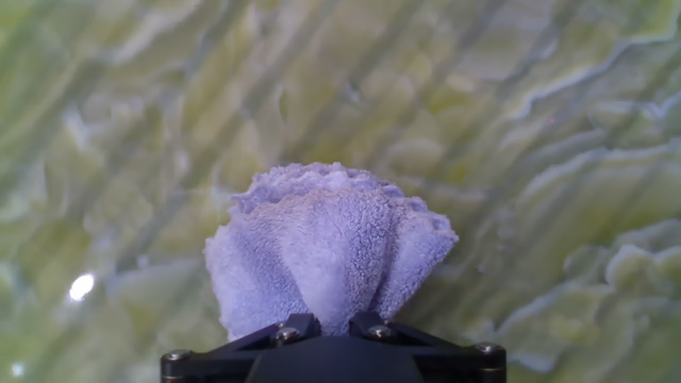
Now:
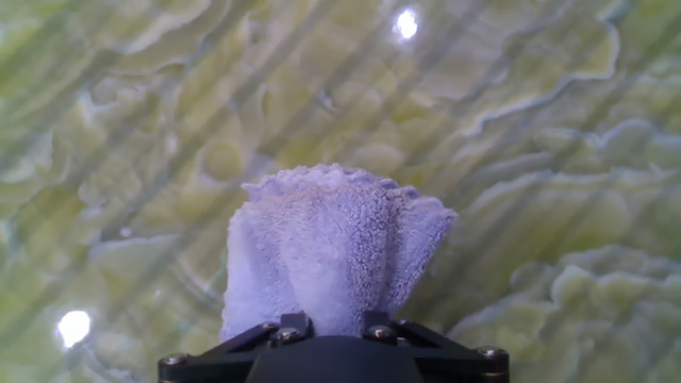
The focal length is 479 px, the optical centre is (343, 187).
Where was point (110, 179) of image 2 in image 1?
[117, 207]
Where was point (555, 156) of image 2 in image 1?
[611, 132]
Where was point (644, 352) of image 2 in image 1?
out of view
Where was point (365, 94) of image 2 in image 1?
[396, 82]
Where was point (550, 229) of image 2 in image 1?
[604, 212]
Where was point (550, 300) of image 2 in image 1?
[605, 283]
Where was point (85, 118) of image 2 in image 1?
[78, 141]
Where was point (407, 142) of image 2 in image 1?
[446, 132]
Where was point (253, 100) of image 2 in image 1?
[269, 102]
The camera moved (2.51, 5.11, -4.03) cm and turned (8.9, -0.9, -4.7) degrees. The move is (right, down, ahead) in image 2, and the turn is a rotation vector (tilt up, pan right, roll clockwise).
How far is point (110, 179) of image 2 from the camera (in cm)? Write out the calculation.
Same point in image 1: (117, 207)
Lens distortion: small
Without the rotation = (117, 207) rotated by (-8.9, 0.9, 4.7) degrees = (119, 263)
Disparity in y = 263 - 179 = 84 px
Pixels from centre = 263 - 187 = 76 px
Depth = (focal length * move down - pixels from centre * move ahead) / disparity = (479 * 5.11 - 76 * (-4.03)) / 84 = (2447.69 - (-306.28)) / 84 = 2753.97 / 84 = 32.8 cm
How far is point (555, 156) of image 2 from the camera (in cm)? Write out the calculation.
Same point in image 1: (611, 132)
Lens distortion: small
Without the rotation = (611, 132) rotated by (-8.9, 0.9, 4.7) degrees = (621, 229)
Disparity in y = 229 - 156 = 73 px
Pixels from centre = 229 - 187 = 42 px
Depth = (focal length * move down - pixels from centre * move ahead) / disparity = (479 * 5.11 - 42 * (-4.03)) / 73 = (2447.69 - (-169.26)) / 73 = 2616.95 / 73 = 35.8 cm
